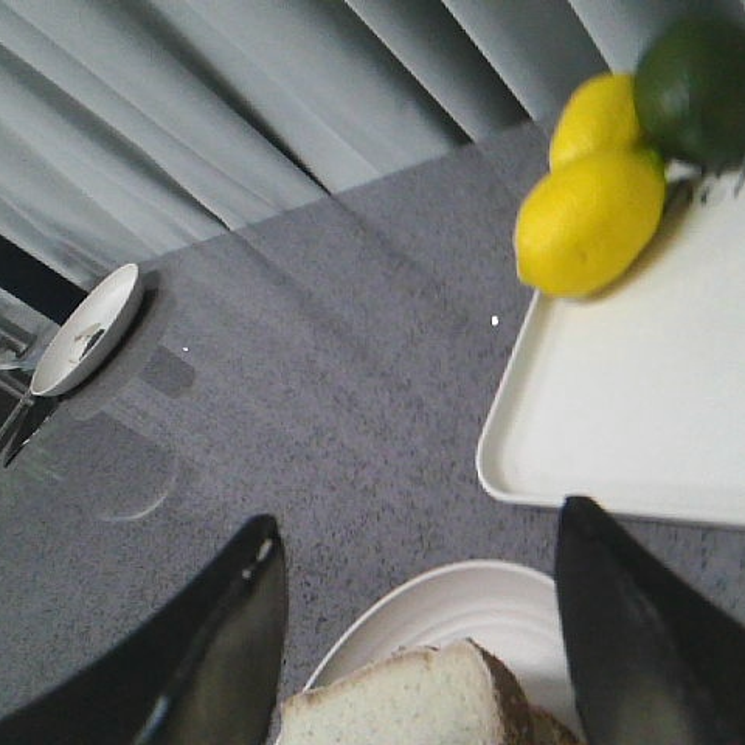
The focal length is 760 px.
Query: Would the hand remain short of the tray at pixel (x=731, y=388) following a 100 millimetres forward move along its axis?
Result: Yes
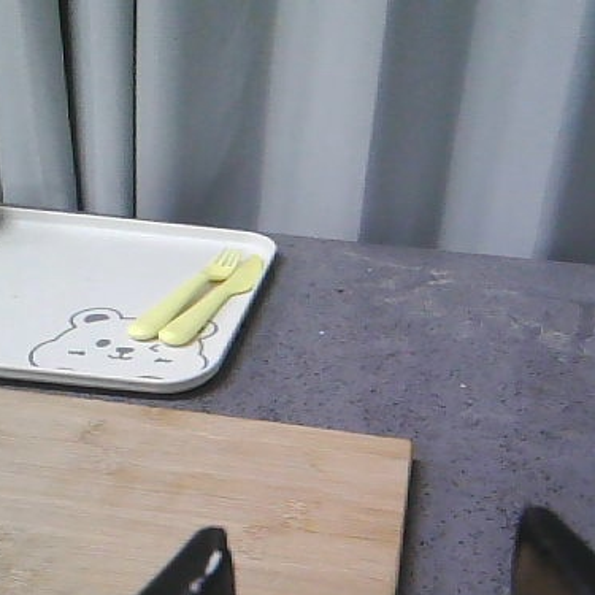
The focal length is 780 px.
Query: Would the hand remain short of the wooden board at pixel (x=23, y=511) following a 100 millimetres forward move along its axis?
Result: Yes
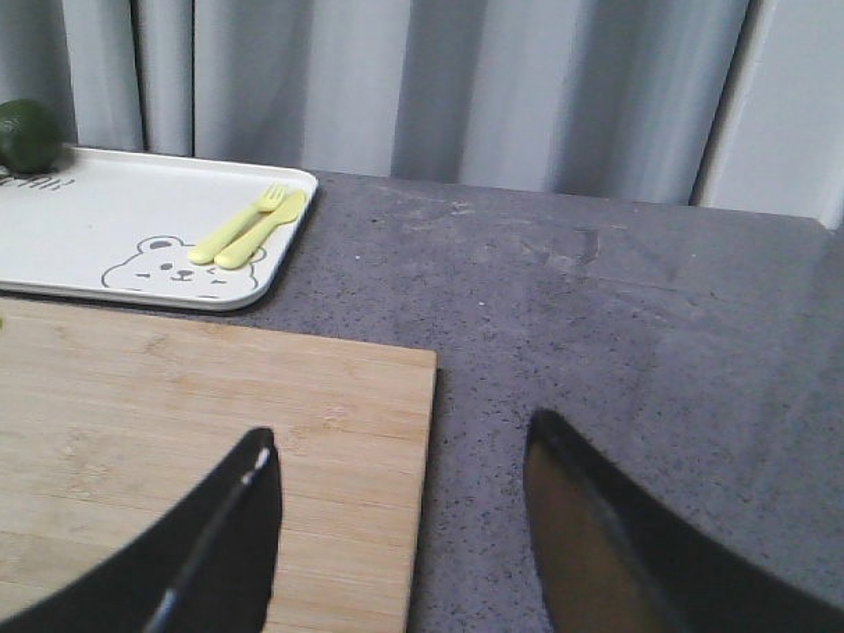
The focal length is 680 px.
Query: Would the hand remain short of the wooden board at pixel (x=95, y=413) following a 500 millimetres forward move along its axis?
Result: No
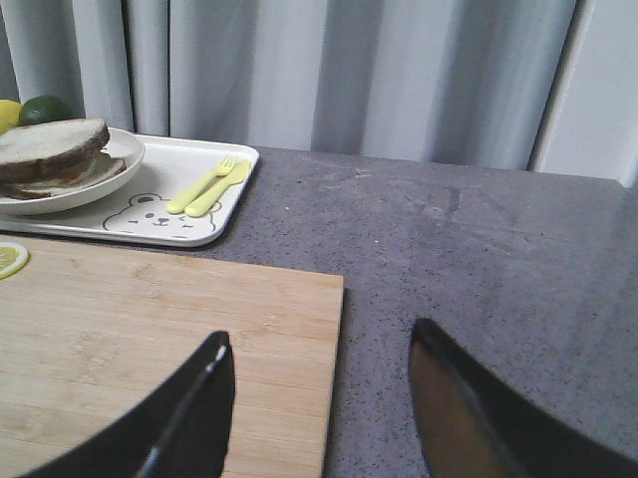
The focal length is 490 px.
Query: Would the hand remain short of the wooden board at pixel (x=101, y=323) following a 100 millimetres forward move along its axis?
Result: Yes
